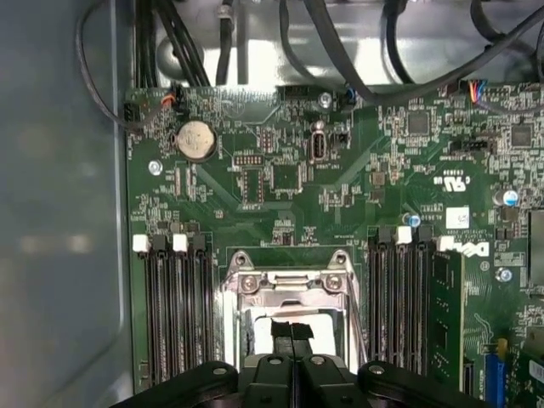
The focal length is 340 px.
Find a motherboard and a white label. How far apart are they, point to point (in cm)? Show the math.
Motherboard: pixel (295, 200), depth ≈ 19.0 cm
White label: pixel (457, 216), depth ≈ 19.1 cm
Offset in the image plane ≈ 9.3 cm
Depth offset = 19.1 - 19.0 = 0.1 cm
Distance = √(offset in the image plane² + depth offset²) = √(9.3² + 0.1²) = 9.3 cm
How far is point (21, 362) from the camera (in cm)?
11.1
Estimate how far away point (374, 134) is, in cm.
18.9
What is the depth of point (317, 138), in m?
0.177
